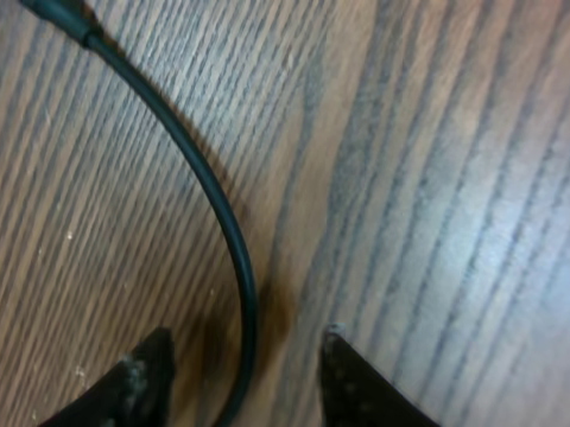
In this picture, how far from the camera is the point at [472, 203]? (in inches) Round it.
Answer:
4 in.
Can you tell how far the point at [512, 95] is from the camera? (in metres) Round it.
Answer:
0.11 m.
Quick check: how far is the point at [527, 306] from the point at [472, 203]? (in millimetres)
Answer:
34 mm.
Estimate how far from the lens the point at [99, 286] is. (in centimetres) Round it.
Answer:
11 cm.
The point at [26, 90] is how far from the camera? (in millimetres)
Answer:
102 mm.
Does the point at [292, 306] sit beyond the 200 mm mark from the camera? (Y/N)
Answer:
N.
